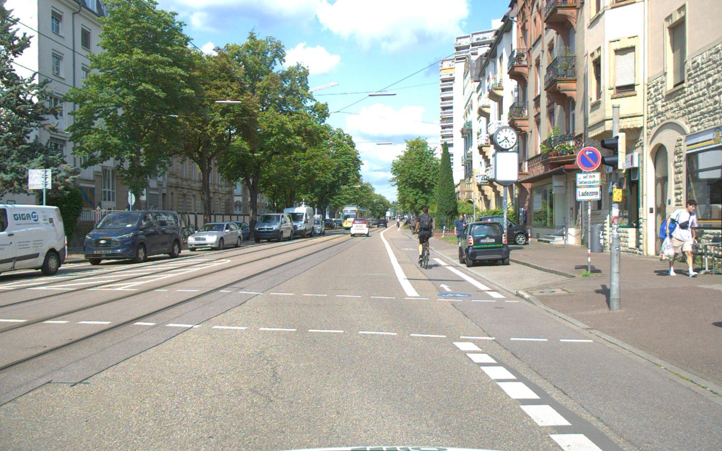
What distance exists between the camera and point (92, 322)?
8890 millimetres

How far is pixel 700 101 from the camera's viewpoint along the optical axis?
17345mm

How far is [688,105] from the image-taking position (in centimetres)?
1804

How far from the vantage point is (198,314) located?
969 centimetres

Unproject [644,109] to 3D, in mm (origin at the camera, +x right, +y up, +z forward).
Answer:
(9619, 3704, 21040)

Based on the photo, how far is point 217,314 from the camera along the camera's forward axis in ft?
31.9

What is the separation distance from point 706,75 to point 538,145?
2182 cm

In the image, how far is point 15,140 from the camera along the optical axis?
2623 centimetres

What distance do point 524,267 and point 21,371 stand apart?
50.6ft

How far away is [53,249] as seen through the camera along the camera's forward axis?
58.6 feet

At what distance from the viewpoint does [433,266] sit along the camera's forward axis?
2043 cm

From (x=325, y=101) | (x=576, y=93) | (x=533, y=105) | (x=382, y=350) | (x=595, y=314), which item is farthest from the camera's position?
(x=325, y=101)

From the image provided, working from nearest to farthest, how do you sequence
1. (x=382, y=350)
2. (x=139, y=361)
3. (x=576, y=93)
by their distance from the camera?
(x=139, y=361), (x=382, y=350), (x=576, y=93)

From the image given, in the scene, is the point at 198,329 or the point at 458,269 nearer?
the point at 198,329

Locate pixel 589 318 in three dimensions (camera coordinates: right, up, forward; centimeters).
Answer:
(353, -147, 965)

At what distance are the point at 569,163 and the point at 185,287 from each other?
2066 cm

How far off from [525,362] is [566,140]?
2699 centimetres

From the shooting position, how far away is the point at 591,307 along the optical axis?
10.5 meters

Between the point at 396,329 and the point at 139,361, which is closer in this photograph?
the point at 139,361

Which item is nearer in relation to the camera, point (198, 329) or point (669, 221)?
point (198, 329)

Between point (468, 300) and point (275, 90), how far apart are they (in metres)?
42.0

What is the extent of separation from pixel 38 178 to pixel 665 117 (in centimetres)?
2338

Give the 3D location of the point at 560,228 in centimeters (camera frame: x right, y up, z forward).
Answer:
(1081, -37, 3389)
